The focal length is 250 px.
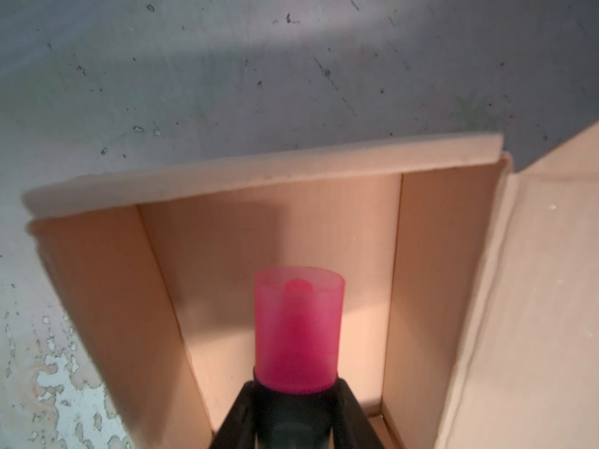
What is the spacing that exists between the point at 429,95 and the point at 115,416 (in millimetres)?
250

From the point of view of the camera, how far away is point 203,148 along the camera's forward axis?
126mm

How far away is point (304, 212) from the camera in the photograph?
4.97 inches

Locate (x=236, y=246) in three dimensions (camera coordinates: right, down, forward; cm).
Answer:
(-3.3, 1.1, 12.9)

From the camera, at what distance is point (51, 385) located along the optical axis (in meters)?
0.150

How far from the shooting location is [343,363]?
5.49 inches

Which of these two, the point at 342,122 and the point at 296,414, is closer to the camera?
the point at 296,414

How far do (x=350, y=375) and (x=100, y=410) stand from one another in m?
0.161

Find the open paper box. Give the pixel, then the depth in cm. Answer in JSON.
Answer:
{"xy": [273, 233], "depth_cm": 12.8}

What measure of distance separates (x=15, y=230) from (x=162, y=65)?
117 mm

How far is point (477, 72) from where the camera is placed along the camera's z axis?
119 mm

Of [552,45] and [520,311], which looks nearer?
[520,311]

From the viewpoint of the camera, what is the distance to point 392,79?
11.9 centimetres

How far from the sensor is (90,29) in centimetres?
11.7

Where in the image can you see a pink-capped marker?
[298,326]

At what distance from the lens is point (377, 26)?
0.116 m

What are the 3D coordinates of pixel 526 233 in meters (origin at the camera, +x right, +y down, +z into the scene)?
(0.063, 0.003, 0.072)
